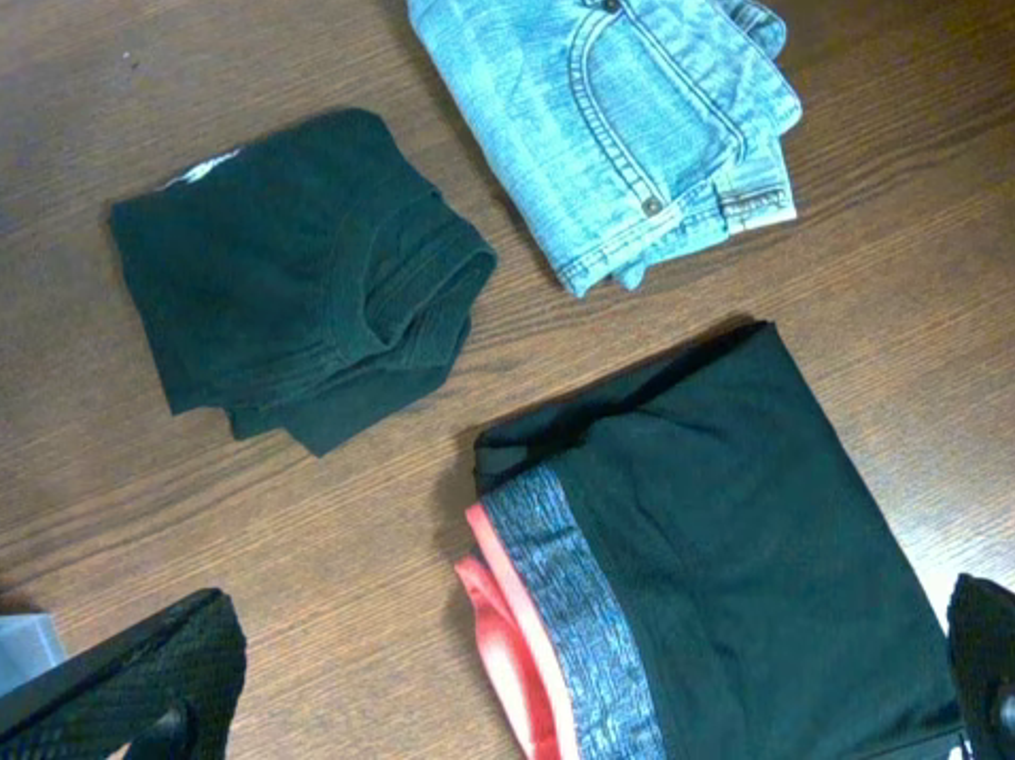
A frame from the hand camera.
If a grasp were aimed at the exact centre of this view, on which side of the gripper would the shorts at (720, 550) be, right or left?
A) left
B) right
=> B
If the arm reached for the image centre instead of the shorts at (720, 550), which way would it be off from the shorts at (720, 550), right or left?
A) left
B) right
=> A
